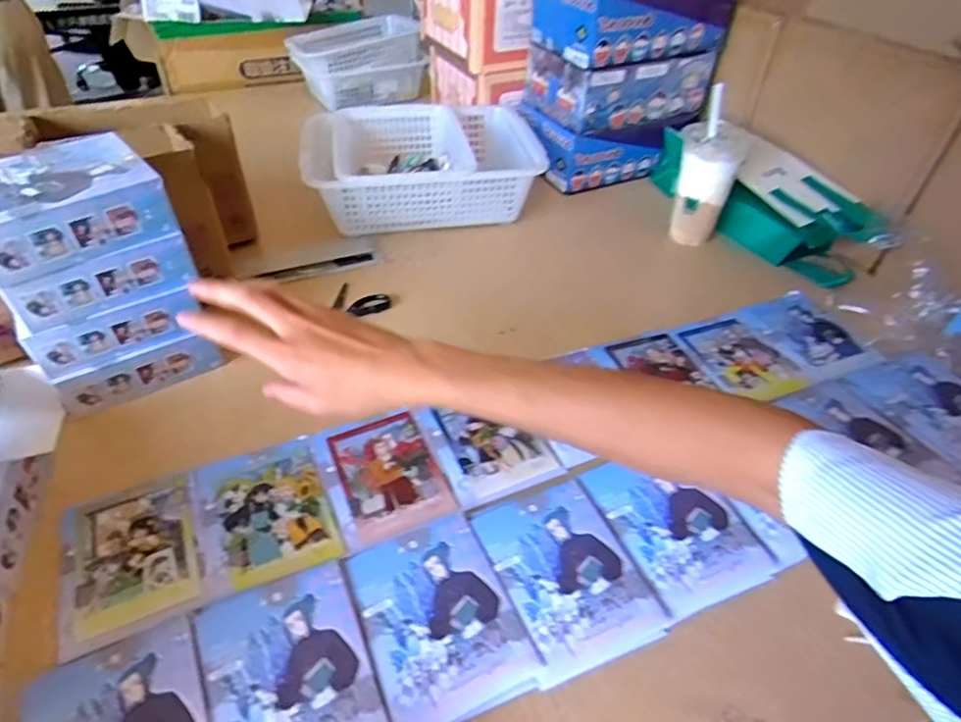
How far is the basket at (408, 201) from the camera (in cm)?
89.3
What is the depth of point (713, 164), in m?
0.759
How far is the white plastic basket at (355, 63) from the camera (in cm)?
118.6
